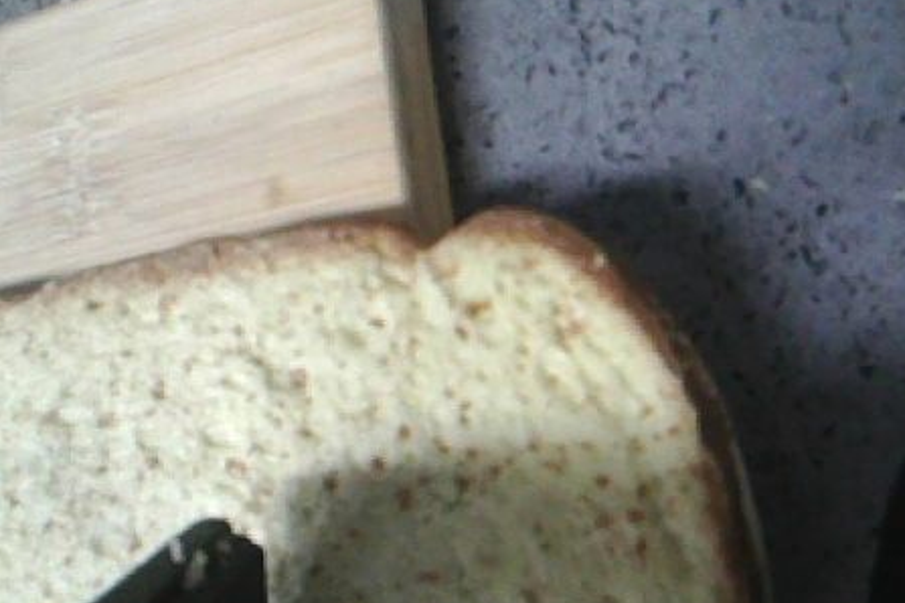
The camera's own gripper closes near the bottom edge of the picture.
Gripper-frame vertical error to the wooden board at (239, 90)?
up by 0.047 meters
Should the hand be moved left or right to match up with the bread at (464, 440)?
left
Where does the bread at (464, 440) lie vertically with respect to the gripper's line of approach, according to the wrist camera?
up by 0.011 meters
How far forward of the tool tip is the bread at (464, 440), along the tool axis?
approx. 0.015 meters
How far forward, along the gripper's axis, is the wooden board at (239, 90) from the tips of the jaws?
approx. 0.066 meters
